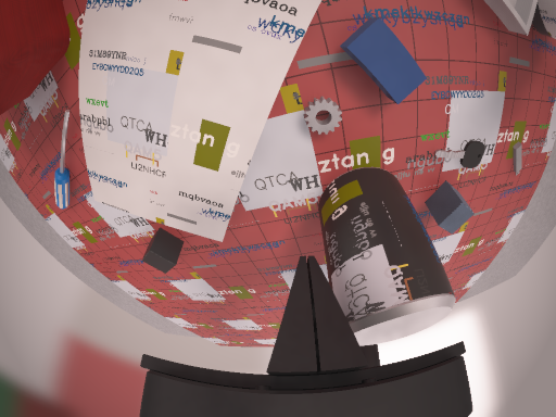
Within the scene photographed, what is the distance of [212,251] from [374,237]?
0.178 m

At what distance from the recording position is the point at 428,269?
8.6cm

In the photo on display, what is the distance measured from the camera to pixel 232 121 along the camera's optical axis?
11.6 cm

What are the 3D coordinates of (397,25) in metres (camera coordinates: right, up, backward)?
(0.070, 0.107, -0.083)

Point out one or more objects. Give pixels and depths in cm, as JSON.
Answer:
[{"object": "gear", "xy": [326, 122], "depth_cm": 12.8}, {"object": "key", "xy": [466, 154], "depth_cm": 13.4}, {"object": "screwdriver", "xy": [63, 173], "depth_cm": 14.4}, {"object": "can", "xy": [381, 257], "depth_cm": 9.8}, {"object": "cube", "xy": [163, 251], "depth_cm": 19.6}, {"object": "book", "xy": [181, 101], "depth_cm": 10.6}]

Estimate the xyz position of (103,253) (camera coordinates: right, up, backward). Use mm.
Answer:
(-266, -69, -258)

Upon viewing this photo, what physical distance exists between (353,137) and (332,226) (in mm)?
62

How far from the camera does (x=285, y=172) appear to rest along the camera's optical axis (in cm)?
16.0

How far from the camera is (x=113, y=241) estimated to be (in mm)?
233

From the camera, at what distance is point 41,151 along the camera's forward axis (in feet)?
0.439

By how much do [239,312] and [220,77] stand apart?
14.69 inches

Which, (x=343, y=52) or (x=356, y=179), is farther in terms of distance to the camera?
(x=356, y=179)

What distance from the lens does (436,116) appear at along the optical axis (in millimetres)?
120

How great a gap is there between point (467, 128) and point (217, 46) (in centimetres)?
18.6

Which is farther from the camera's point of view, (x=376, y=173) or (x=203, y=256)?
(x=203, y=256)

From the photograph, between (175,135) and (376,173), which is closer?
(175,135)

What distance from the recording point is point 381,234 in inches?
4.21

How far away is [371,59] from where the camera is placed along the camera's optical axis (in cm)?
8.9
